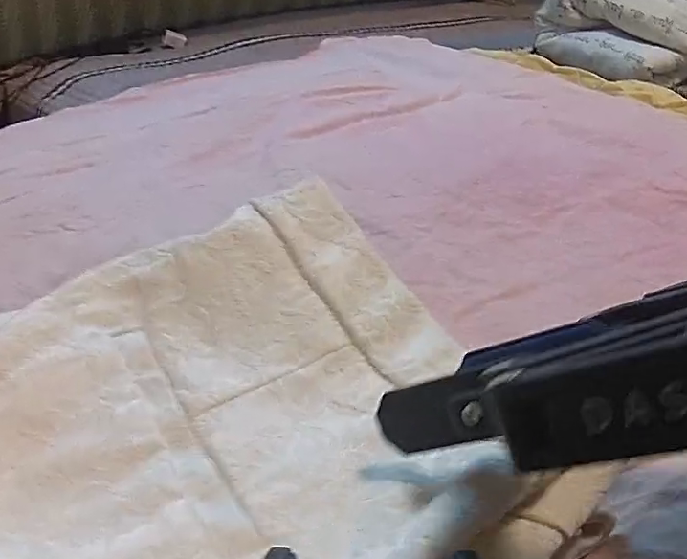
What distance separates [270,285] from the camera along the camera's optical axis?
281 mm

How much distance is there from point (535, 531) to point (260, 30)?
1622 millimetres

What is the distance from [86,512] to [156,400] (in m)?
0.051

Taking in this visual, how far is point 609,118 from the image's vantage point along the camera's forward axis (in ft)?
2.036

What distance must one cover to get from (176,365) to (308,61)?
658 millimetres

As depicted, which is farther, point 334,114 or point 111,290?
point 334,114

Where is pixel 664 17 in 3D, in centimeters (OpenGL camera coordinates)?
(46.6, 41.0, -95.0)

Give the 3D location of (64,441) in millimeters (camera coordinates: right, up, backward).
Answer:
(-93, -50, -220)

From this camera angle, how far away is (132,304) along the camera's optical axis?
10.77 inches

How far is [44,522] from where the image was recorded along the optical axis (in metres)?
0.192

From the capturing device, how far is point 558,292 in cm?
32.7

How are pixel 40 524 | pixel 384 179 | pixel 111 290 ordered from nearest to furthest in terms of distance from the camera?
pixel 40 524, pixel 111 290, pixel 384 179

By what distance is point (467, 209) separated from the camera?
1.394 ft

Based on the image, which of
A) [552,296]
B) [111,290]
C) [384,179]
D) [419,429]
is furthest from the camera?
[384,179]

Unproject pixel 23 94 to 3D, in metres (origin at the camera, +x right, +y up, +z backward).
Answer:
(-0.576, 0.352, -1.183)

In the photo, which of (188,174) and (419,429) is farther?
(188,174)

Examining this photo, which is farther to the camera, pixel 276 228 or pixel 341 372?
pixel 276 228

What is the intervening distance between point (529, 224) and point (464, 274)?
8.4 cm

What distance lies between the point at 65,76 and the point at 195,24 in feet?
1.484

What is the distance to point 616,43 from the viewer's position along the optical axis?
3.139 ft

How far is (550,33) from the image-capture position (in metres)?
1.072

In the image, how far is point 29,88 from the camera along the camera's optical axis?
3.891 feet

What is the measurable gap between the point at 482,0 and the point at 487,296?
6.272 ft
